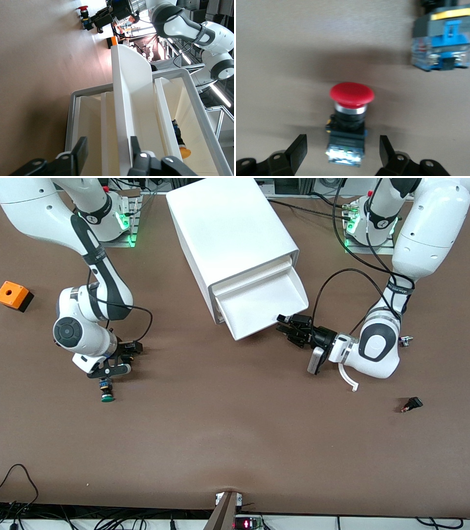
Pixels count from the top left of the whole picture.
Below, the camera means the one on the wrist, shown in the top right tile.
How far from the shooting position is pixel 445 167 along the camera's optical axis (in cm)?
16.7

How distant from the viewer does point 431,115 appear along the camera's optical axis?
0.148 m

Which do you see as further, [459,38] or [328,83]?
[328,83]

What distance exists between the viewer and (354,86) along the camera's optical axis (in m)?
0.133

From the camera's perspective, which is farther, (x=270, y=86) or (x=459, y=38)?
(x=270, y=86)

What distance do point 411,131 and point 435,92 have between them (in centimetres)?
4.9

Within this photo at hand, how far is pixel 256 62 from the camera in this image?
14.3cm

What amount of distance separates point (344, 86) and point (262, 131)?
0.121 m

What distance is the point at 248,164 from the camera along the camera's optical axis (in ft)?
0.325

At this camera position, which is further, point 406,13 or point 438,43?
point 406,13

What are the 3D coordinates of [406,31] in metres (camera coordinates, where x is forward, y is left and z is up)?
(0.124, -0.047, 0.050)

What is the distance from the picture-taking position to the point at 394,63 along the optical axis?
13.4 cm

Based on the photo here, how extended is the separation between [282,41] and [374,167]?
6.88 inches

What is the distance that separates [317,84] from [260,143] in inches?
4.39

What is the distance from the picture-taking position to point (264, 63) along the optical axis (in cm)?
14.3

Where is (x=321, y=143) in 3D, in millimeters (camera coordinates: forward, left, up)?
(168, 38, -64)

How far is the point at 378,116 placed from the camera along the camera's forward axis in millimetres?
153

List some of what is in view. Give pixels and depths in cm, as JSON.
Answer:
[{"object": "red button", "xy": [351, 94], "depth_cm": 12.0}]
